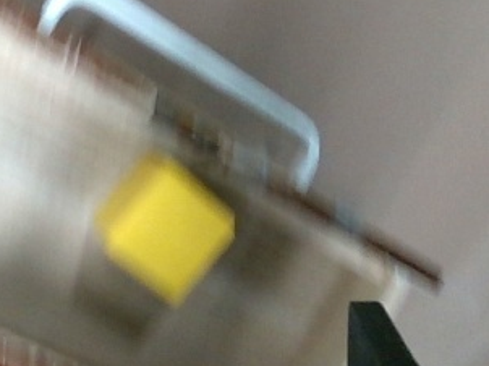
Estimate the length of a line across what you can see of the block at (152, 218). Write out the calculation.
Real span ≈ 6.5 cm
Edges: (117, 188), (209, 267)
Span in pixels = √((209 − 117)² + (267 − 188)²) = 121 px
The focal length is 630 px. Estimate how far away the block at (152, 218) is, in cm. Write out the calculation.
Depth = focal length × real span ÷ span in pixels = 630 × 6.5 ÷ 121 = 33.8 cm
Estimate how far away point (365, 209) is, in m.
0.530
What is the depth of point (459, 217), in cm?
55.6
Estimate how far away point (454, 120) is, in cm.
54.4
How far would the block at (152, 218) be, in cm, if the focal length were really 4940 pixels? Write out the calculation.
Depth = focal length × real span ÷ span in pixels = 4940 × 6.5 ÷ 121 = 265.4 cm
